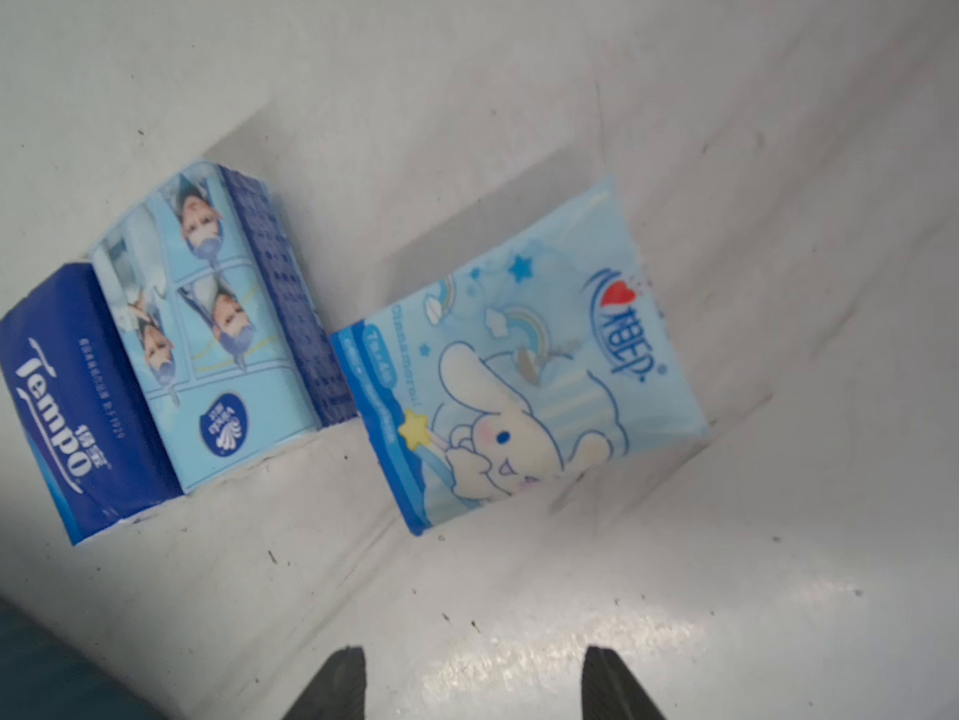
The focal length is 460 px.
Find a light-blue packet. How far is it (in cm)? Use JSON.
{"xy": [516, 379], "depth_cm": 10.2}
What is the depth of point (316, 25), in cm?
13.3
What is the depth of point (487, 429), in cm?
10.5
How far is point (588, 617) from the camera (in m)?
0.132
